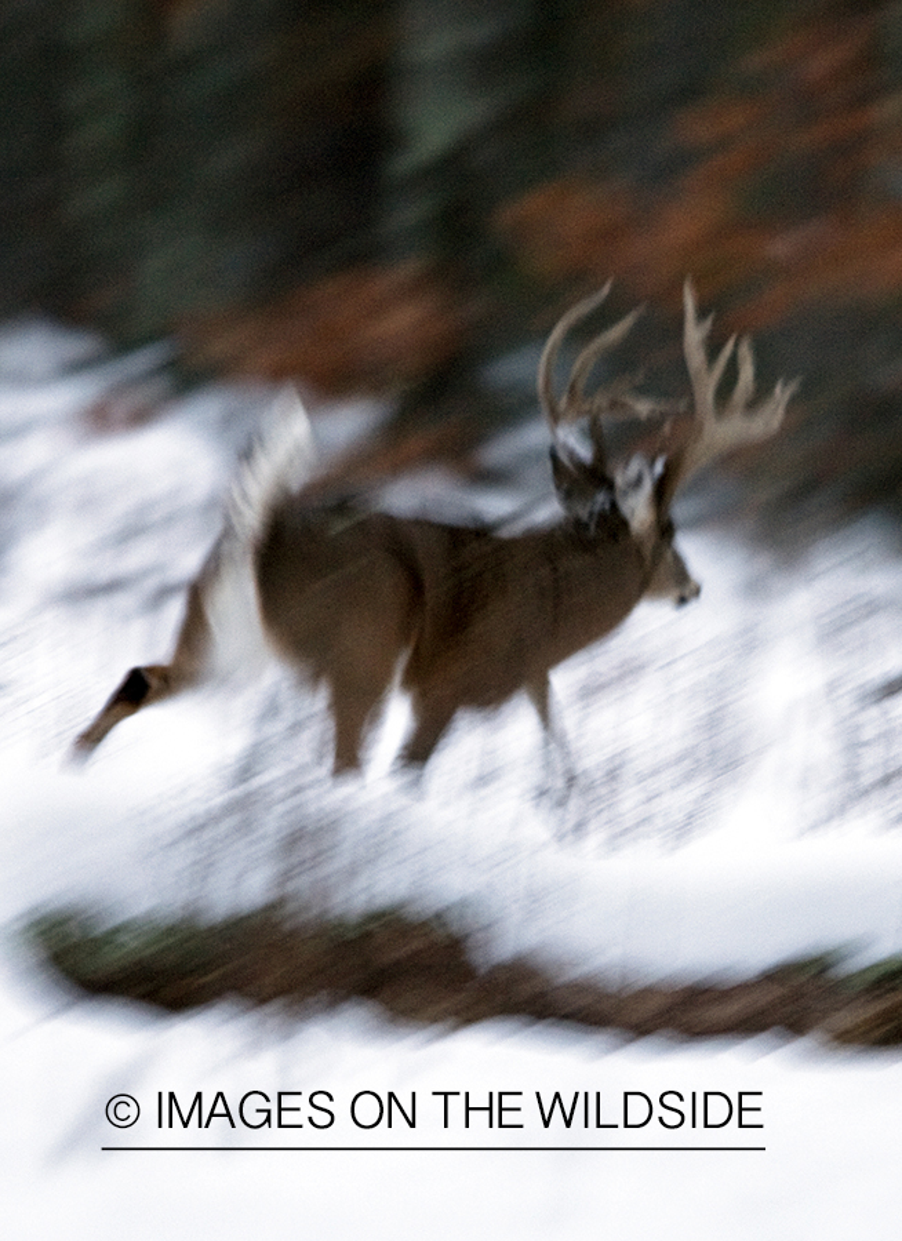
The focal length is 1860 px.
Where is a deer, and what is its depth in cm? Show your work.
Location: (450, 572)
Endpoints: (75, 743), (792, 390)
Size in pixels = √((792 − 75)² + (743 − 390)²) = 799 px
True size ≈ 190.0 cm
Depth = focal length × true size / size in pixels = 1860 × 190.0 / 799 = 442.3 cm
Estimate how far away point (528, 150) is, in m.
4.420
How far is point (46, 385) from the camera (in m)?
4.384
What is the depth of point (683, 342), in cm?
441.2
